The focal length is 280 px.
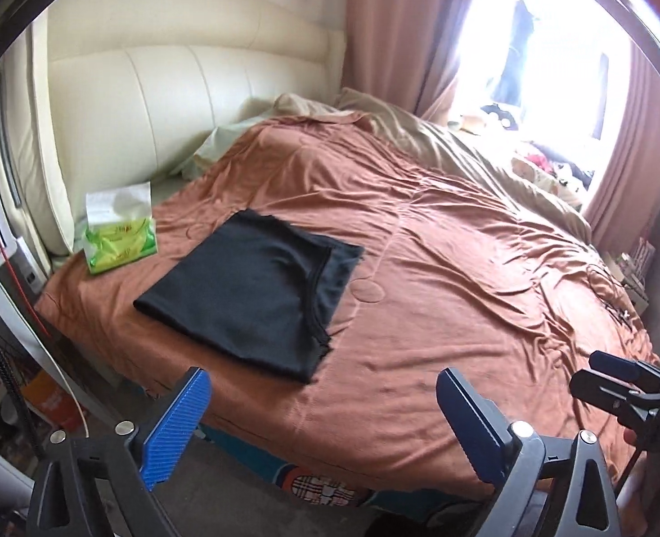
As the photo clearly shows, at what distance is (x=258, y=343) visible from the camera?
0.294 meters

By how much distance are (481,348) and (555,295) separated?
411mm

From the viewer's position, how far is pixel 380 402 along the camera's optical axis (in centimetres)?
26.9

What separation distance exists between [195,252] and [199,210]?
0.488ft

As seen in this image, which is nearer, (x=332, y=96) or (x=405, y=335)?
(x=405, y=335)

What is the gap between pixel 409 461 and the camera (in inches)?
8.63

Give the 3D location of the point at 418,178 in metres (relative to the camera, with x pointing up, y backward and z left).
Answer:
(0.307, -0.870, -0.299)

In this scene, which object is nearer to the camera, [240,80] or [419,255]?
[419,255]

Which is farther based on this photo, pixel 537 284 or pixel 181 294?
pixel 537 284

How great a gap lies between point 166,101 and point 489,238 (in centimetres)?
93.4

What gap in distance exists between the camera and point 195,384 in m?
0.089

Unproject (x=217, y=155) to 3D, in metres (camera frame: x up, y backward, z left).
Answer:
(0.281, -0.596, 0.270)

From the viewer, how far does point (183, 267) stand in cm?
36.6

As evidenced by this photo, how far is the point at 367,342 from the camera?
0.336 m

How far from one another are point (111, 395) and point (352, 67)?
1.893 meters

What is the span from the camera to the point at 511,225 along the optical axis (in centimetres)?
76.6

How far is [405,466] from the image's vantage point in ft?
0.711

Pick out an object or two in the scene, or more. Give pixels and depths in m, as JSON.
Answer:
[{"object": "green tissue pack", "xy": [119, 237], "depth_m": 0.347}, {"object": "folded black garment", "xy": [254, 291], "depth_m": 0.360}, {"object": "brown bedspread", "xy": [454, 269], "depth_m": 0.511}, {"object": "cream headboard", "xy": [162, 97], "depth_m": 0.475}]
